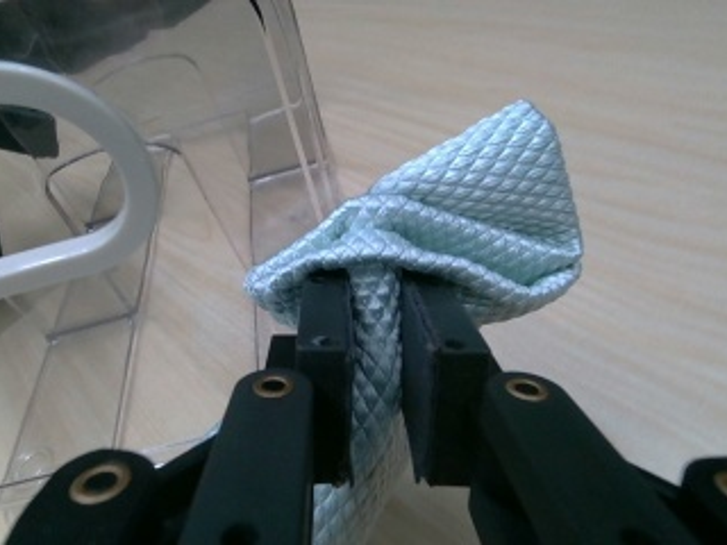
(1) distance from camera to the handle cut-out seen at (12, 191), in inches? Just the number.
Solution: 12.6
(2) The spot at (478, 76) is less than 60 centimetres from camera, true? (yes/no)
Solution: yes
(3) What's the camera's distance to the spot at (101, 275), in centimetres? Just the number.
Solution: 24.3
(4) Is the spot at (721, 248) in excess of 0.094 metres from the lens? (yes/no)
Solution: yes
